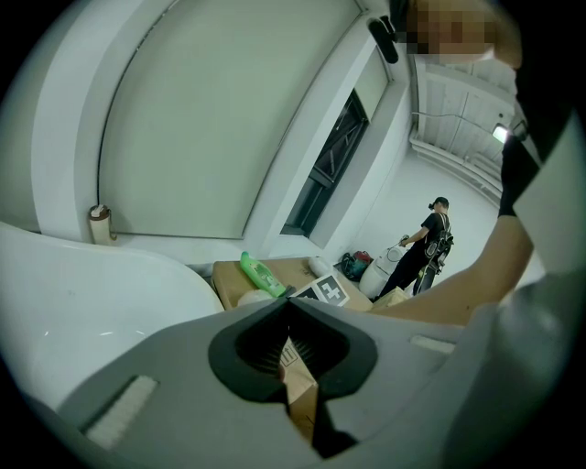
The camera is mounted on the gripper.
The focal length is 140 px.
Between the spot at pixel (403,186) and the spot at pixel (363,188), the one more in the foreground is the spot at pixel (363,188).
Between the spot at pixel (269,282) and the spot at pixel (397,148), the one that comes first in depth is the spot at pixel (269,282).
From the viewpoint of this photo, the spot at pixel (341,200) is 1.35m away.
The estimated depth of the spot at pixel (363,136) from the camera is 1.17m.
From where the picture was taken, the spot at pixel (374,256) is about 2.34m away.
